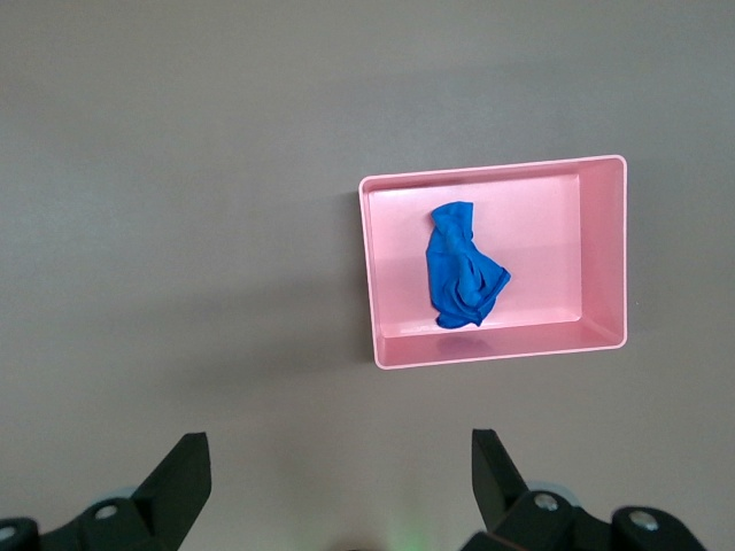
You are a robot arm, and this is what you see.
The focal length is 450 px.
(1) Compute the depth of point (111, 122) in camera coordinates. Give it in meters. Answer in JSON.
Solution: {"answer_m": 0.603}
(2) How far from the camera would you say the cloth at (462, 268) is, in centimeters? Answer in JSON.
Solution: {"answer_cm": 57.9}
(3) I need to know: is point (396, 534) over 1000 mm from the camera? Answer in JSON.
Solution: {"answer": false}
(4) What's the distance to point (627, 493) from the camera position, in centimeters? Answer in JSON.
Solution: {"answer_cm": 68.6}
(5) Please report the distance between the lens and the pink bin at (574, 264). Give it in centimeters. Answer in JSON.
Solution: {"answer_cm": 63.0}
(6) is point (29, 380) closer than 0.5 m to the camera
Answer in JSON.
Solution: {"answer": false}
